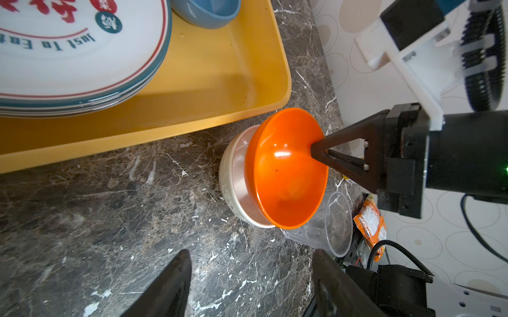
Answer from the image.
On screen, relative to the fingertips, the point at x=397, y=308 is lower.
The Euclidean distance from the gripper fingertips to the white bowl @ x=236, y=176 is 0.09 m.
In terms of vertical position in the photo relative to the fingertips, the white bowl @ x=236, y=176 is further up.
